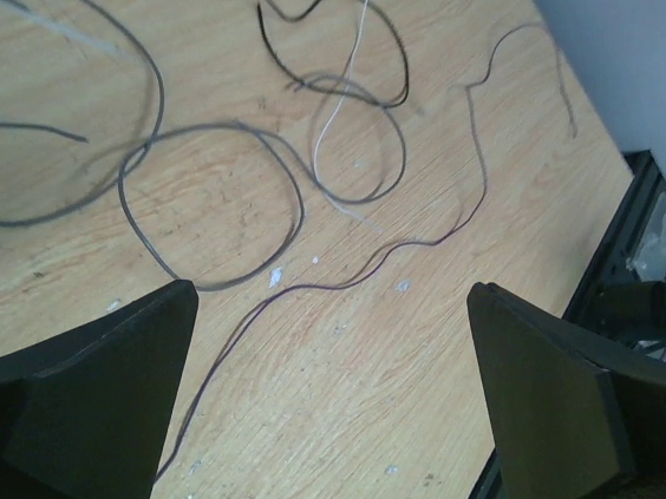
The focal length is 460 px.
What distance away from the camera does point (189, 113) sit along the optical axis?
31.2 centimetres

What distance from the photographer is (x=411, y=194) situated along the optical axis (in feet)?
1.35

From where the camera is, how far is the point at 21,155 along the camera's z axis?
9.98 inches

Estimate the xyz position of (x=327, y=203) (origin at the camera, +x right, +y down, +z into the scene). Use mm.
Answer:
(-4, -36, 359)

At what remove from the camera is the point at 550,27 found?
2.167ft

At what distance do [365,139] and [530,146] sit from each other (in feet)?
0.79

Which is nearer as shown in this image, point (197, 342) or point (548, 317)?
point (548, 317)

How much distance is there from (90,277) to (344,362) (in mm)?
180

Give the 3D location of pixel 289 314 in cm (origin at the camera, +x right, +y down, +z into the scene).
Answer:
(-3.0, 4.5, 32.5)

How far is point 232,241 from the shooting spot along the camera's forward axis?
1.022 ft

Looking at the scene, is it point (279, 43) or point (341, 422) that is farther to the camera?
point (279, 43)

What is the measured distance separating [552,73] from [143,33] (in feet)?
1.64

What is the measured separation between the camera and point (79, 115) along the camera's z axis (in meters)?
0.27

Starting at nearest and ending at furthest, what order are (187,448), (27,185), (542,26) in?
(27,185), (187,448), (542,26)

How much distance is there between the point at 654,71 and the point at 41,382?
77.7cm

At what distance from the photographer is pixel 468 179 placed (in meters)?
0.46

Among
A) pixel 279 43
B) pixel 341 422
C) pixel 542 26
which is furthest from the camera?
pixel 542 26

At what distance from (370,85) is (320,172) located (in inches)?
4.20

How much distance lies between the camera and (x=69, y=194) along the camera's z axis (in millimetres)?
263

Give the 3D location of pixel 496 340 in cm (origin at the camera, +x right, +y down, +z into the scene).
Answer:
(4.3, 2.4, 12.2)

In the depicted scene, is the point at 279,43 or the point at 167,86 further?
the point at 279,43

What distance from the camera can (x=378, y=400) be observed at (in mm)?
352

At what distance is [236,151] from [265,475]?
8.56 inches
